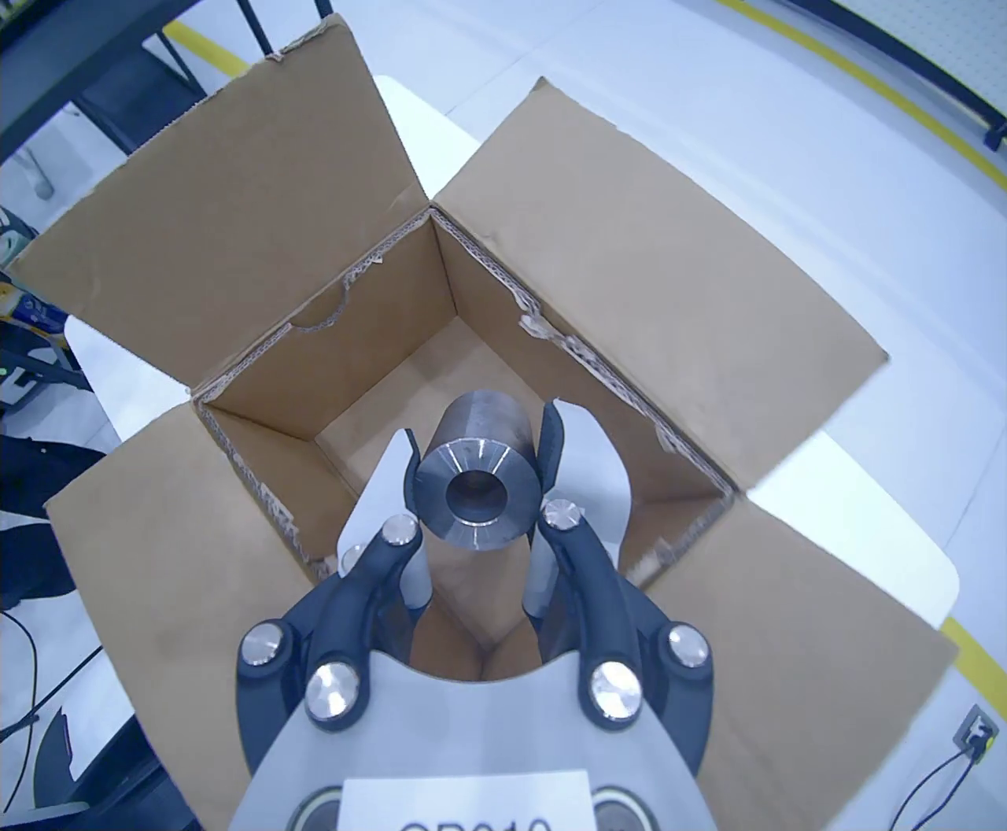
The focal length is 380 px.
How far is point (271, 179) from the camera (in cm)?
23.2
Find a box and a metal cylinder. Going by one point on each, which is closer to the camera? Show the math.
Box: at (271, 252), depth ≈ 25.8 cm
Metal cylinder: at (477, 492), depth ≈ 11.4 cm
Compare the depths: 11.4 < 25.8
Closer to the camera: metal cylinder
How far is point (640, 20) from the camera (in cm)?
148.5
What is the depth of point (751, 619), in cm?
18.8
